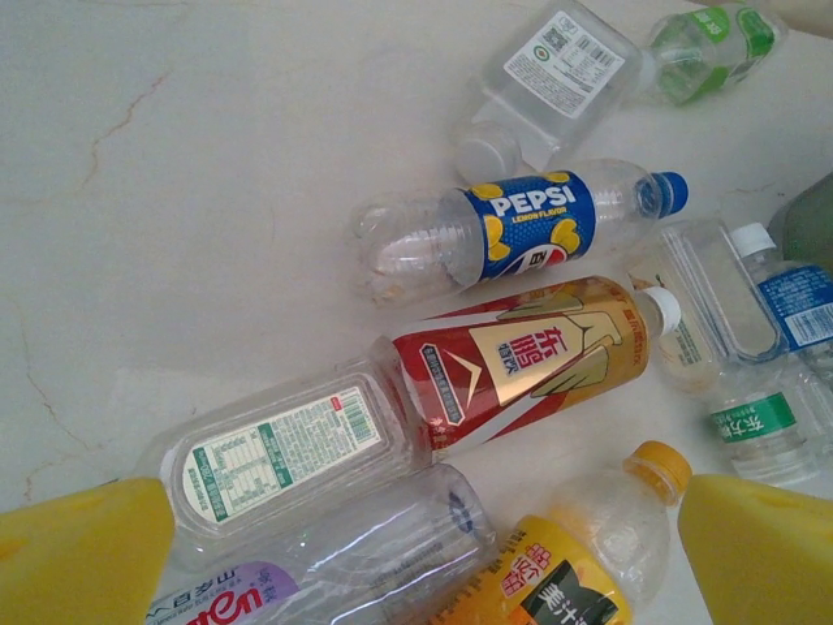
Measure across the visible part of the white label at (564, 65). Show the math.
Real size ≈ 5.8 cm
Edge pixels: (532, 39), (598, 92)
Size in the image = √((598 − 532)² + (92 − 39)²) = 85 px
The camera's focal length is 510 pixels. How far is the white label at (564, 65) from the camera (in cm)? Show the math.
Distance from the camera = focal length × real size / size in the image = 510 × 5.8 / 85 = 34.8 cm
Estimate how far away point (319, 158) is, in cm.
33.3
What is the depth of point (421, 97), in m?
0.37
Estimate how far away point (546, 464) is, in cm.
29.4
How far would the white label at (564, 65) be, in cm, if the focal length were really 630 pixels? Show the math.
Distance from the camera = focal length × real size / size in the image = 630 × 5.8 / 85 = 43.0 cm
